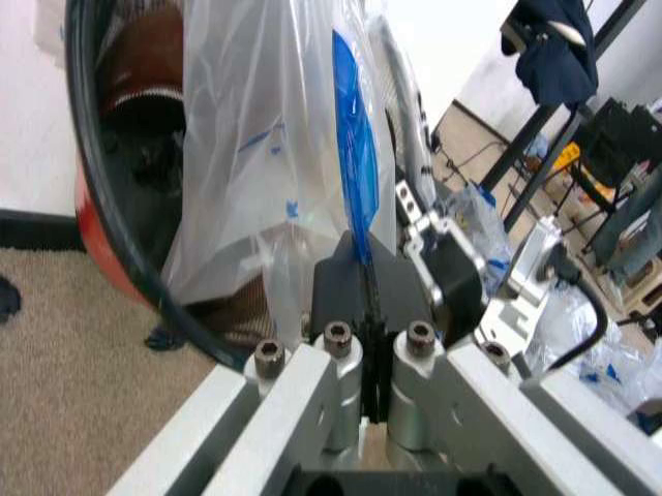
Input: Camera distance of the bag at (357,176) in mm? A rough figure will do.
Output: 118 mm.
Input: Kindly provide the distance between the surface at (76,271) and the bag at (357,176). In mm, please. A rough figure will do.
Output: 524 mm.
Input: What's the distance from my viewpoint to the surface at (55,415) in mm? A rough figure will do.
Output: 390 mm.
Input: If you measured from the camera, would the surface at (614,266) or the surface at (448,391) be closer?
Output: The surface at (448,391).
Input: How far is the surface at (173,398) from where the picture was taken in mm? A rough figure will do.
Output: 478 mm.
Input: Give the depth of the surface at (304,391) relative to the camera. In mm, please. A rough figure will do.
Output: 71 mm.
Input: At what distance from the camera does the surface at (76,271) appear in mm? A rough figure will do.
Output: 481 mm.
